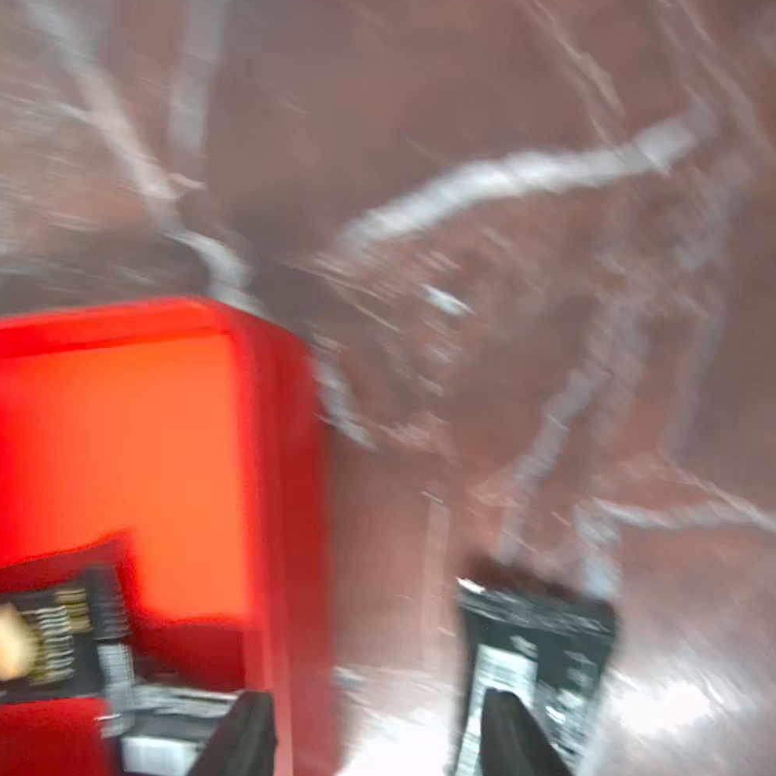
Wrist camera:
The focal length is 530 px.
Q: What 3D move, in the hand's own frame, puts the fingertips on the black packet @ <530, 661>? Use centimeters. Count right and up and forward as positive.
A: (5.1, -6.0, 6.2)
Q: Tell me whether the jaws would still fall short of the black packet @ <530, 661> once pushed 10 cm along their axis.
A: no
